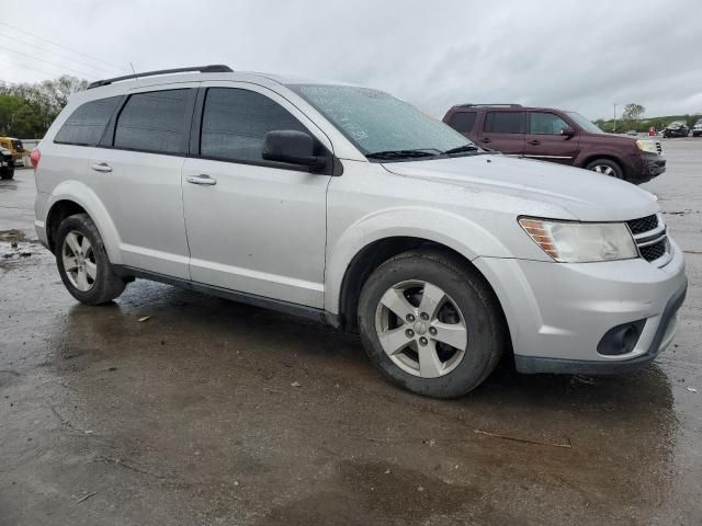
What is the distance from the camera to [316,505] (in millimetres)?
2451

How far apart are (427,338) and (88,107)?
11.6ft

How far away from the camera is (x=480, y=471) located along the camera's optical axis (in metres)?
2.68

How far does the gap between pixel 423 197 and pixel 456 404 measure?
3.68 feet

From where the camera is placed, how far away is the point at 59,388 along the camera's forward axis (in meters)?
3.56

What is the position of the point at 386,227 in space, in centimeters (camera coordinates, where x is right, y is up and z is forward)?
(19, 19, 329)

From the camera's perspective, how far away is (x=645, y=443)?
2.91 meters

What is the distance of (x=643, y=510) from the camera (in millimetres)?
2404

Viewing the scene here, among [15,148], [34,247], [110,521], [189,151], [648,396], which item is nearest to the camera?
[110,521]

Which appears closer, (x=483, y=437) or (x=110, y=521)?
(x=110, y=521)

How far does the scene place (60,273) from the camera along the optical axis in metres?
5.23

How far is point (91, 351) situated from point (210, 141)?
162 centimetres

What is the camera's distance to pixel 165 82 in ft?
14.9

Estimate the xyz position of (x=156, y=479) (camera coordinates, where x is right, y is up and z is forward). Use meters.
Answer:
(-0.83, -0.92, 2.63)

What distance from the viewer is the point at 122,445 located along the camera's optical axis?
9.56ft

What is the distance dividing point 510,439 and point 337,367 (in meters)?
1.25

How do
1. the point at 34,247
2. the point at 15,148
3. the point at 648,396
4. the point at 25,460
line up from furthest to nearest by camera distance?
the point at 15,148 > the point at 34,247 > the point at 648,396 > the point at 25,460

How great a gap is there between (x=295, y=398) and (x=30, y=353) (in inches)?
77.6

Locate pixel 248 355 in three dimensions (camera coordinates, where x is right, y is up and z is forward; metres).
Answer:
(-0.68, -0.61, 4.06)

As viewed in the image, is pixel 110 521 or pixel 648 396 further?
pixel 648 396

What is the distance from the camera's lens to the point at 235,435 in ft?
9.86

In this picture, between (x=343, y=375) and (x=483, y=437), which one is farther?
(x=343, y=375)

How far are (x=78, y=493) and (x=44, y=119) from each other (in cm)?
8721
